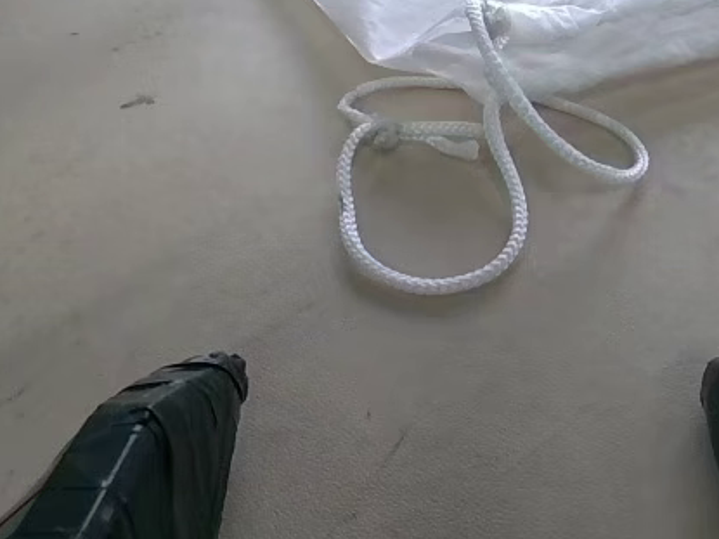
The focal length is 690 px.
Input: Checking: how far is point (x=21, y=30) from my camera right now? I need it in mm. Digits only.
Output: 224
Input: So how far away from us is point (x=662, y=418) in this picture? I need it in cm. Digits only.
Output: 9.9
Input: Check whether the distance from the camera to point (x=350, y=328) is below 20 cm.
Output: yes
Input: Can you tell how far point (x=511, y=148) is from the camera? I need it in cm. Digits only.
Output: 14.6
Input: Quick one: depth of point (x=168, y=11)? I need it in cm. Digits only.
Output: 22.3
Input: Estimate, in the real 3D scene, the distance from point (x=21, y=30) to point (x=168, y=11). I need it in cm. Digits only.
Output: 4.6
